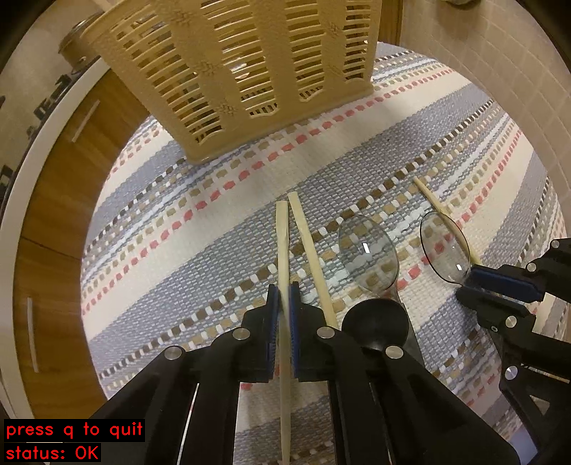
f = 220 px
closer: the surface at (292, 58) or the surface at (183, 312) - The surface at (292, 58).
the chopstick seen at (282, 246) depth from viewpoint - 0.136 meters.
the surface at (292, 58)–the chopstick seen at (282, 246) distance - 0.125 meters.
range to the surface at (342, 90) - 0.151 meters.
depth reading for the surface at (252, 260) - 0.140 meters.
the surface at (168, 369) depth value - 0.055 meters.
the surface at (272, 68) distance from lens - 0.112 meters.
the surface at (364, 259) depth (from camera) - 0.129 meters.
